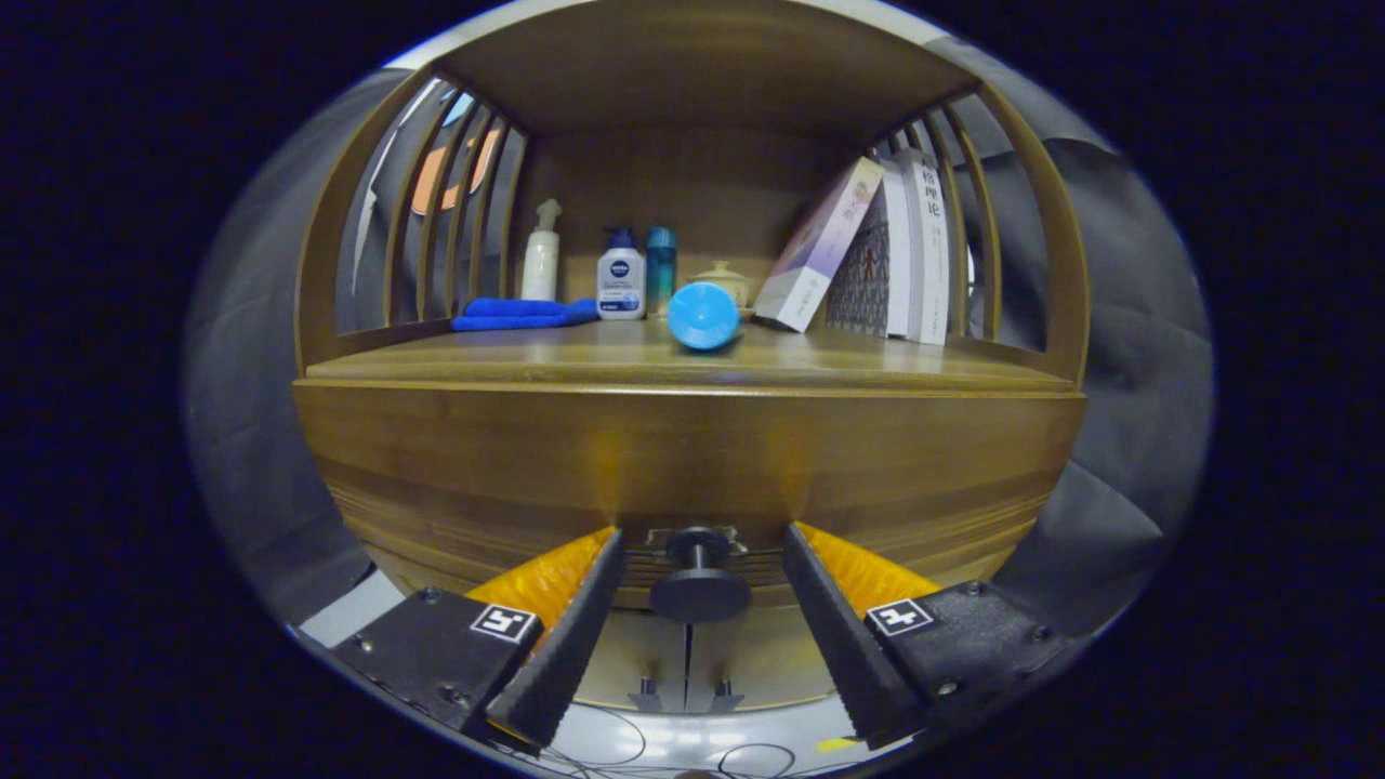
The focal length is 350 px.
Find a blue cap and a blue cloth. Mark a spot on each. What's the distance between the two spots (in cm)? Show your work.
Blue cap: pixel (704, 315), depth: about 14.2 cm
Blue cloth: pixel (506, 317), depth: about 30.3 cm
Offset across the image: about 20.4 cm
Depth offset = 30.3 - 14.2 = 16.1 cm
Total distance = sqrt(offset across the image^2 + depth offset^2) = sqrt(20.4^2 + 16.1^2) = 26.0 cm
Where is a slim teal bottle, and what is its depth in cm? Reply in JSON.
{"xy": [661, 245], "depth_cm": 39.7}
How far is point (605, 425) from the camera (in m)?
0.119
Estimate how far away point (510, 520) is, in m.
0.133
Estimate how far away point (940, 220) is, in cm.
25.7
